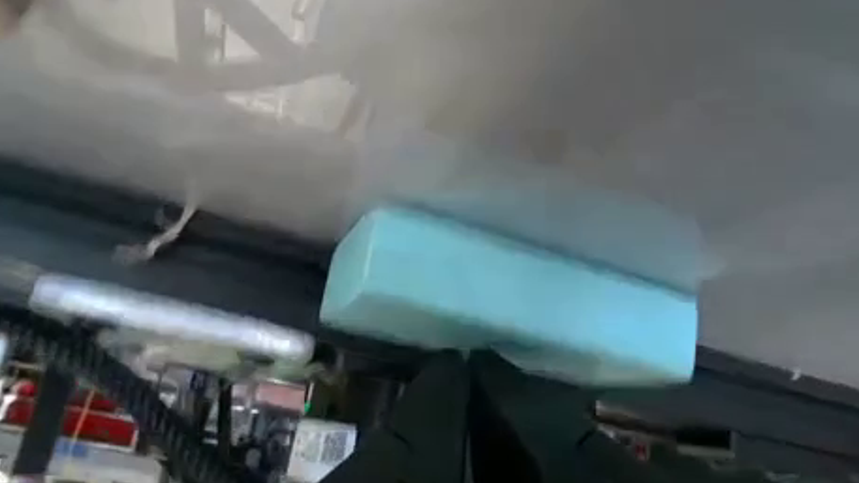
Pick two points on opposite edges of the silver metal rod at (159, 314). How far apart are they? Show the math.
Actual size ≈ 5.0 cm
Edges: (32, 290), (314, 345)
Apparent size = √((314 - 32)² + (345 - 290)²) = 287 px
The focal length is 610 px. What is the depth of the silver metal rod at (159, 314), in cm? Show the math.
Depth = focal length × actual size / apparent size = 610 × 5.0 / 287 = 10.6 cm
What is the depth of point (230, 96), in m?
0.071
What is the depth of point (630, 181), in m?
0.073
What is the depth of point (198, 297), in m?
0.112
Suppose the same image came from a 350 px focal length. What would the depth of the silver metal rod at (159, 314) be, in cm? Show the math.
Depth = focal length × actual size / apparent size = 350 × 5.0 / 287 = 6.1 cm
